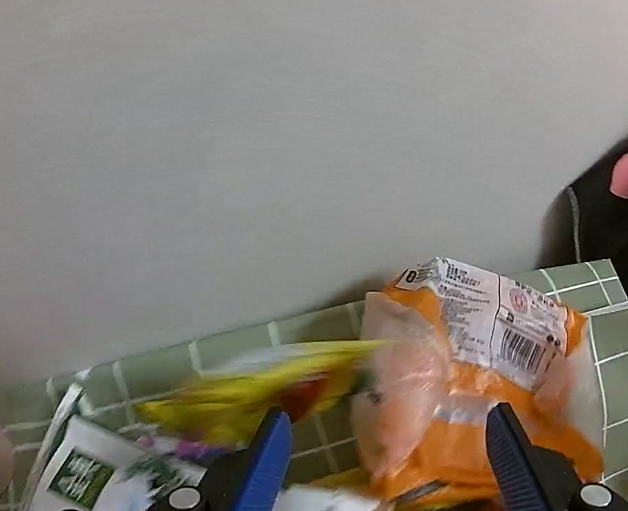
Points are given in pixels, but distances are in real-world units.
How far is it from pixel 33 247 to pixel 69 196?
3.4cm

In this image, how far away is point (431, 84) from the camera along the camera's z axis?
0.613ft

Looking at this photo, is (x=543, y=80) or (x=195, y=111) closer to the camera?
(x=195, y=111)

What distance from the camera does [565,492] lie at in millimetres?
65

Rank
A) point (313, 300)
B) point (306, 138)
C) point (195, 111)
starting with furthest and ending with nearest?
point (313, 300), point (306, 138), point (195, 111)

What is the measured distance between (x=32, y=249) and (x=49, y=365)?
0.280 ft

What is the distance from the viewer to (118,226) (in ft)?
0.607

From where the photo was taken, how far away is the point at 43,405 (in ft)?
0.725

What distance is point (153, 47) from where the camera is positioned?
0.142m

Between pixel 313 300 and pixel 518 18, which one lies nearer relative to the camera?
pixel 518 18

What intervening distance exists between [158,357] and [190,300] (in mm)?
47

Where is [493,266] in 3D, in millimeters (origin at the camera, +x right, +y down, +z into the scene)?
(131, 6, 293)

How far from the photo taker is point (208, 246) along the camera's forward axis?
210 mm

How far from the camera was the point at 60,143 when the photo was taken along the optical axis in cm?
15.1

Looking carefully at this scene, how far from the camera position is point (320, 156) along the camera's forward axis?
0.649 ft

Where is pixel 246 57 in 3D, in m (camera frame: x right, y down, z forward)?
(-0.030, -0.080, 0.157)

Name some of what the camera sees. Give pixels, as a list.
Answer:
- orange plastic bag (458, 369)

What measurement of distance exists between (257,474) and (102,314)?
16.3cm
